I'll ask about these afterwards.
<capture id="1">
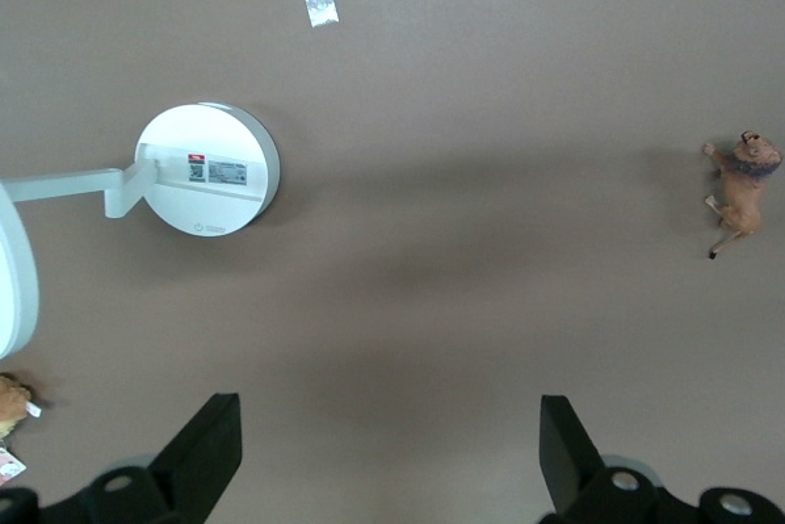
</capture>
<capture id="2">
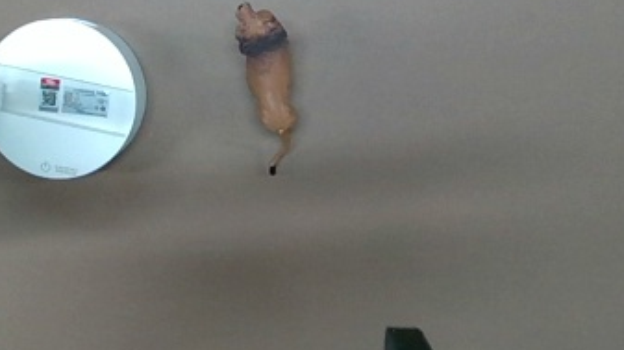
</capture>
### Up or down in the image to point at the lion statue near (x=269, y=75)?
Up.

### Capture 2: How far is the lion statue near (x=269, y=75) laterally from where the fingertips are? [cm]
Right: 4.2 centimetres.

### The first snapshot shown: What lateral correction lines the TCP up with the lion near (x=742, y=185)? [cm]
Right: 27.7 centimetres.

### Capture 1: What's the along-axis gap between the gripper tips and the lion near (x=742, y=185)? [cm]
26.6 centimetres.

